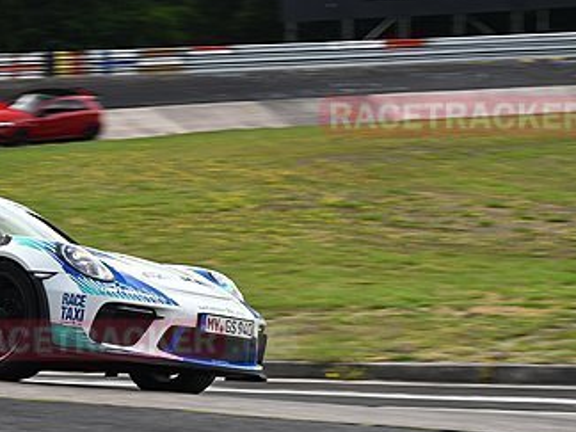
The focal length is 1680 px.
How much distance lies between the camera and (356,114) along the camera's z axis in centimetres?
3991

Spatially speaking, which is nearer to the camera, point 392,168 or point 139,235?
point 139,235

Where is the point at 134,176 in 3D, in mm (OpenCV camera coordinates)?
(-2536, -644, 27659)

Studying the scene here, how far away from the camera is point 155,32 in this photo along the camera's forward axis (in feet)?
204

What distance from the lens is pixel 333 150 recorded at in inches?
1244

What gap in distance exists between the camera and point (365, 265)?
61.4 feet

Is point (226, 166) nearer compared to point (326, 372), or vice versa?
point (326, 372)

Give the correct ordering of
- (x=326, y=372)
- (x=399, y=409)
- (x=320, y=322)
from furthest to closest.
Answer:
(x=320, y=322) → (x=326, y=372) → (x=399, y=409)

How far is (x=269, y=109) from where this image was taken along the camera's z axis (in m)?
40.8

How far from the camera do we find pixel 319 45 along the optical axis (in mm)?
49774

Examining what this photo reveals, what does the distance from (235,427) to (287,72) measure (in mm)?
40072

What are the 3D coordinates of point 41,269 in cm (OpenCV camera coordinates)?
(-155, 34, 1051)

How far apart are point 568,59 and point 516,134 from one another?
1576cm

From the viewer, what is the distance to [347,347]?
13548 mm

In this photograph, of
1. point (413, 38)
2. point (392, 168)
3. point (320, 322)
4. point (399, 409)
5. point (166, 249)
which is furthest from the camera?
point (413, 38)

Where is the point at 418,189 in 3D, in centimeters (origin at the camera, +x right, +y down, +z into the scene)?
(196, -41, 2557)

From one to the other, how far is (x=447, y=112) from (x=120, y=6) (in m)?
23.8

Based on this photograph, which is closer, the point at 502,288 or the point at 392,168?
the point at 502,288

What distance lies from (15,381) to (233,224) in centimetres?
1136

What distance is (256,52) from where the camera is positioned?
4892cm

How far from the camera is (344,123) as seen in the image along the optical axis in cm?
3831

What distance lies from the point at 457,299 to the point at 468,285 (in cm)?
102

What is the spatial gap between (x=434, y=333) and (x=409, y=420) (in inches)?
196
